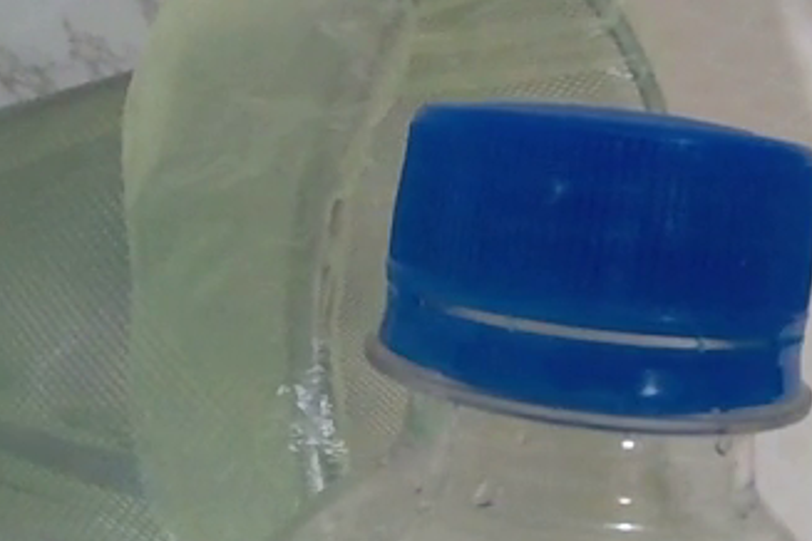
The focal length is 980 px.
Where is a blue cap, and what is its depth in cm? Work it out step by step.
Pixel: (602, 249)
Opposite edges: (390, 242), (810, 290)
Size in the image = sqrt((810 - 390)^2 + (290 - 242)^2) = 423 px
Physical size: about 3.6 cm
Depth = focal length * physical size / size in the image = 980 * 3.6 / 423 = 8.3 cm
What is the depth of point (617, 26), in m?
0.361
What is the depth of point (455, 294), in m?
0.081
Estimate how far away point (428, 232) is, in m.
0.082
